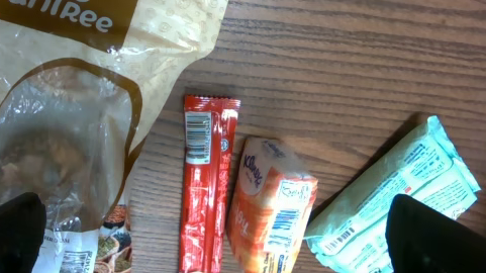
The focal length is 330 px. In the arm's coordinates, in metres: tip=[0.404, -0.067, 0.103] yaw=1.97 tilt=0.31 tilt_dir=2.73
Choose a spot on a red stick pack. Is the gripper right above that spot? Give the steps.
Red stick pack: pixel (209, 111)
Where the gripper would land: (168, 108)
Error right in the image ≈ 0.024 m
Error up in the image ≈ 0.000 m
Image right, in the arm's axes = (cos(yaw), sin(yaw)) = (cos(1.97), sin(1.97)) = (-0.389, 0.921)
Image up, in the arm's axes = (-sin(yaw), cos(yaw)) = (-0.921, -0.389)
Move = error right × image right + error up × image up = 0.024 × (-0.389, 0.921) + 0.000 × (-0.921, -0.389) = (-0.009, 0.022) m
Target = tip + move = (0.404, -0.067) + (-0.009, 0.022) = (0.395, -0.045) m
Distance to move = √((-0.009)² + 0.022²) = 0.024 m
Lined up (within 0.02 m)? 0.024 ≥ 0.02, so no
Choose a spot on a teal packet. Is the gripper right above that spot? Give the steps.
Teal packet: pixel (420, 171)
Where the gripper would land: (168, 108)
Error right in the image ≈ 0.169 m
Error up in the image ≈ -0.046 m
Image right, in the arm's axes = (cos(yaw), sin(yaw)) = (cos(1.97), sin(1.97)) = (-0.389, 0.921)
Image up, in the arm's axes = (-sin(yaw), cos(yaw)) = (-0.921, -0.389)
Move = error right × image right + error up × image up = 0.169 × (-0.389, 0.921) + (-0.046) × (-0.921, -0.389) = (-0.023, 0.174) m
Target = tip + move = (0.404, -0.067) + (-0.023, 0.174) = (0.381, 0.107) m
Distance to move = √((-0.023)² + 0.174²) = 0.176 m
Lined up (within 0.02 m)? 0.176 ≥ 0.02, so no
